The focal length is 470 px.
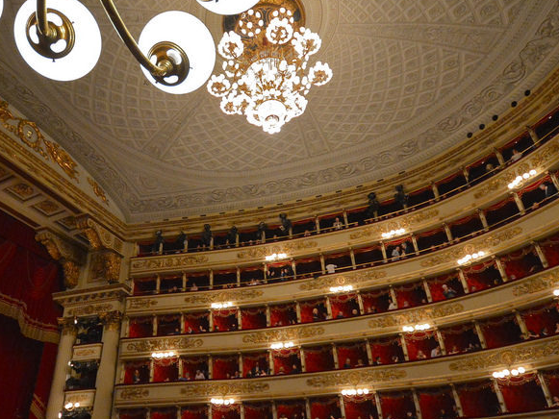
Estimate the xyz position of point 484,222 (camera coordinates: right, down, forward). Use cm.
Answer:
(547, 38, 1319)

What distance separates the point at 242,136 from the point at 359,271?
17.8 feet

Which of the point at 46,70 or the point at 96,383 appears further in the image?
the point at 96,383

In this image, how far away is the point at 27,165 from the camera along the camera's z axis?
11.7 m

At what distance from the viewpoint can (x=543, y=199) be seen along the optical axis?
12129mm

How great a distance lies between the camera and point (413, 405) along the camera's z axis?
1218 cm

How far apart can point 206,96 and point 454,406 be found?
10419 mm

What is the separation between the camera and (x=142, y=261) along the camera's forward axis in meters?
15.8

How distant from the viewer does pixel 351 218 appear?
1601 centimetres

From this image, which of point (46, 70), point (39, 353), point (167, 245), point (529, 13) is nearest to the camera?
point (46, 70)

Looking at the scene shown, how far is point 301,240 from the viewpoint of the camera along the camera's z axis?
15.4 metres

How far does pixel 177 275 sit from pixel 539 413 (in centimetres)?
1070

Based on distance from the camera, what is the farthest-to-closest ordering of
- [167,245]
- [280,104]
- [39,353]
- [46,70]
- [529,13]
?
1. [167,245]
2. [39,353]
3. [529,13]
4. [280,104]
5. [46,70]

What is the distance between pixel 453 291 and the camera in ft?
42.6

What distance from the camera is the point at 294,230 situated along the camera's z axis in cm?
1635

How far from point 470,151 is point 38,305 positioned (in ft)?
44.4

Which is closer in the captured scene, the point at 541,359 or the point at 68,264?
the point at 541,359

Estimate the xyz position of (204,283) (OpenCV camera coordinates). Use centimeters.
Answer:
(-267, 260, 1606)

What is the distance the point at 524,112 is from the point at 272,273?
858cm

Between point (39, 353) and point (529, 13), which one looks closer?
point (529, 13)

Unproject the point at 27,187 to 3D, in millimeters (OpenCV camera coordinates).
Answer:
(-6979, -597, 12267)

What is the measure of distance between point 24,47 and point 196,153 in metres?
12.0

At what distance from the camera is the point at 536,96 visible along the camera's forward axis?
1262cm
